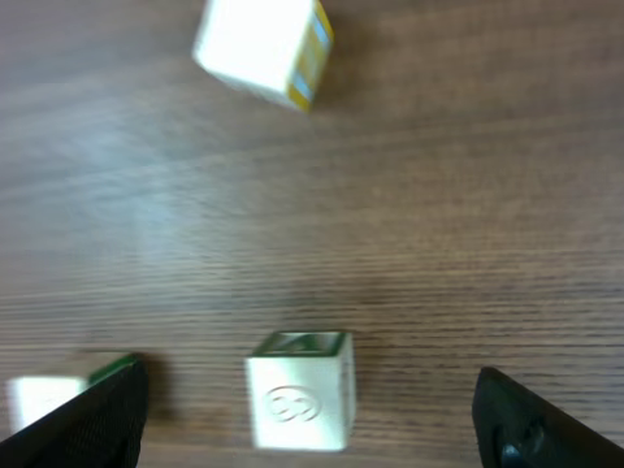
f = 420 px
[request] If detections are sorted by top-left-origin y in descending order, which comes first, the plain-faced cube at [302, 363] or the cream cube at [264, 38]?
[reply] The plain-faced cube
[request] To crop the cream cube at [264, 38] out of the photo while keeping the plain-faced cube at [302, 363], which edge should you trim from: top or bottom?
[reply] Top
